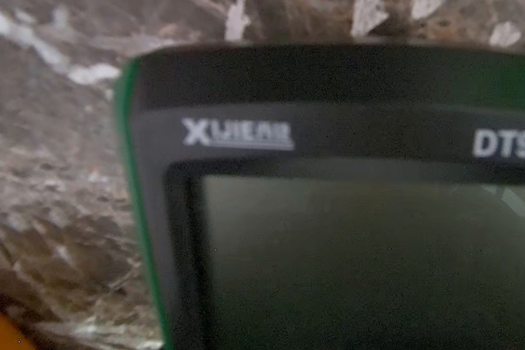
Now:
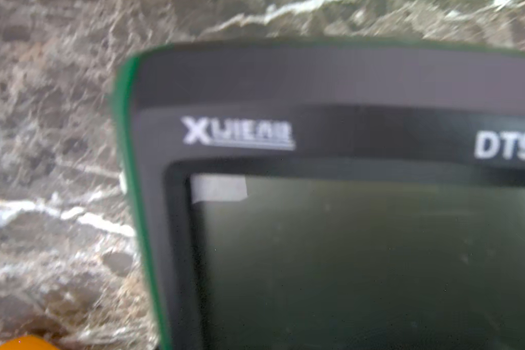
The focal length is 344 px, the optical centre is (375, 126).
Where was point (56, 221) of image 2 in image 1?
[58, 84]
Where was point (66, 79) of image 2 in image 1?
out of view
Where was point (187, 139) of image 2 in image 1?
moved
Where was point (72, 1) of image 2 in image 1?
out of view
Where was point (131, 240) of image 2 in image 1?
hidden
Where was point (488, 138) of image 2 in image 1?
moved
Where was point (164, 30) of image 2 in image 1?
out of view
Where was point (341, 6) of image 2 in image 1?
out of view
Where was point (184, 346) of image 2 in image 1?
on the gripper
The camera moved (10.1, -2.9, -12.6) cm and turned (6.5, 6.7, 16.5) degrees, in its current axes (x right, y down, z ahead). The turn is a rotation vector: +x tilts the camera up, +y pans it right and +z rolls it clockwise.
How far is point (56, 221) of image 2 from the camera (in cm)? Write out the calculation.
In image 1: (58, 84)
Lens distortion: small
Corrected for the turn = (58, 84) rotated by (-6.5, -6.7, -16.5) degrees = (-21, 230)
Parallax in x = -21 - 56 = -77 px
Pixels from centre = -21 - 375 = -396 px
Depth = (focal length · move right - pixels from centre · move ahead) / parallax = (344 · 10.1 - (-396) · (-12.6)) / (-77) = (3474.4 - 4989.6) / (-77) = -1515.2 / (-77) = 19.7 cm
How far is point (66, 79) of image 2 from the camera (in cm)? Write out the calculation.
In image 1: out of view, so can't triangulate
Depth ≈ 17.8 cm
